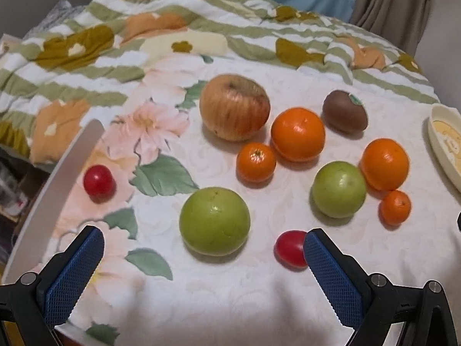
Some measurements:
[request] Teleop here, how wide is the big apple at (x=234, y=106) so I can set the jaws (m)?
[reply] 0.068 metres
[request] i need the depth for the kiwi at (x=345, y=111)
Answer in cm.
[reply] 23.5 centimetres
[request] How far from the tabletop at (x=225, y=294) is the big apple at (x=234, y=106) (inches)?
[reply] 6.2 inches
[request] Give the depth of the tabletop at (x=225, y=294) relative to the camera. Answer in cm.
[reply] 16.3 centimetres
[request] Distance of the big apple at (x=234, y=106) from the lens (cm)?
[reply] 20.5 centimetres
